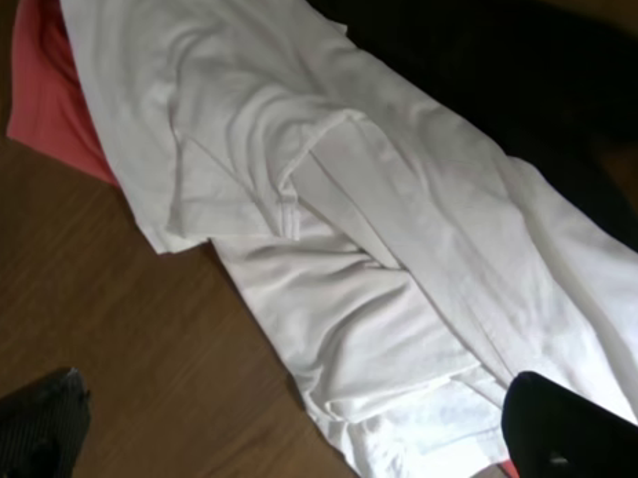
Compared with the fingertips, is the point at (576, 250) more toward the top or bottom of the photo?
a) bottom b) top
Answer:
b
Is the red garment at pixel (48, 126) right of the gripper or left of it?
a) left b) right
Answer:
a
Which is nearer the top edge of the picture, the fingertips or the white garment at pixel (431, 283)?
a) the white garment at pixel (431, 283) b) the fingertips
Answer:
a
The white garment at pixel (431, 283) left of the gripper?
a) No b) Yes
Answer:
a
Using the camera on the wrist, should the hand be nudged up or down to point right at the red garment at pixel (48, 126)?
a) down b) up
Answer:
b
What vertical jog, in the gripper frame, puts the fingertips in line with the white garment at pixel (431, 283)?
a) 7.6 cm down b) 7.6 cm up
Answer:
a
